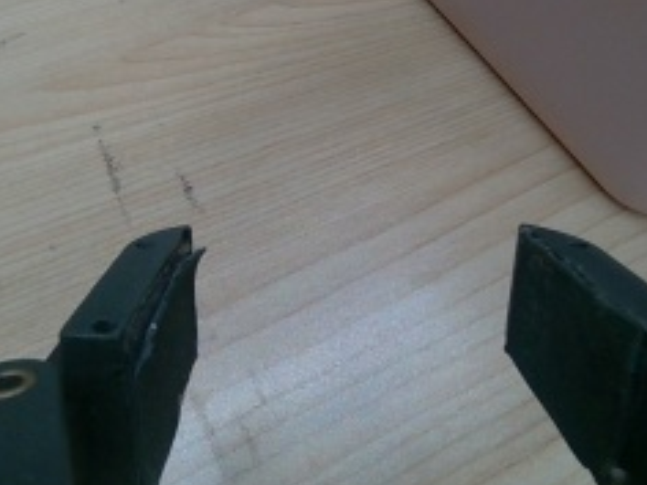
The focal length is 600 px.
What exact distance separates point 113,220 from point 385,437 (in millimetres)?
104

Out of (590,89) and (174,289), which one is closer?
(174,289)

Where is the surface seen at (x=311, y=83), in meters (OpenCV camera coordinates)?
(-0.005, -0.057, 0.211)

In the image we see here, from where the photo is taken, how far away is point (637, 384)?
0.238ft

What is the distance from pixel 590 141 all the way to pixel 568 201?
2.0 cm

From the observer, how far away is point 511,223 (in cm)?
18.8

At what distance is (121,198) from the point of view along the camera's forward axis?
0.188 m

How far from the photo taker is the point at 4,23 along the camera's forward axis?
22.0 centimetres

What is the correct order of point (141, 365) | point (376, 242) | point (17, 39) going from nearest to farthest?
point (141, 365)
point (376, 242)
point (17, 39)

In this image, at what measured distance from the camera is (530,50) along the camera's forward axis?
194 millimetres

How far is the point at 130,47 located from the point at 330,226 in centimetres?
10.5

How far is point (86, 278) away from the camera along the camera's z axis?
17.5cm

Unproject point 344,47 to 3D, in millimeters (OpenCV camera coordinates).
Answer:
(7, -72, 219)

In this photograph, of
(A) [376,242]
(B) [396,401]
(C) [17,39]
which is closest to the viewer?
(B) [396,401]

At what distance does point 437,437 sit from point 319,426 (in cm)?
3.1

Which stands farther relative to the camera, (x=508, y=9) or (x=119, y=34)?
(x=119, y=34)

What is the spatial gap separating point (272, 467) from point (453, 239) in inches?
3.34

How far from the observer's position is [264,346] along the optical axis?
168 millimetres

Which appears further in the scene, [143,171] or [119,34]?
[119,34]

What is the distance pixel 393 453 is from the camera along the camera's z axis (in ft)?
0.512

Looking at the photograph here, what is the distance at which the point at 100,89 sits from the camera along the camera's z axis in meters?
0.207

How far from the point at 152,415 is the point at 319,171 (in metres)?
0.128

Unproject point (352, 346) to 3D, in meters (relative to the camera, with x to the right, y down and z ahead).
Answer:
(0.008, 0.029, 0.169)
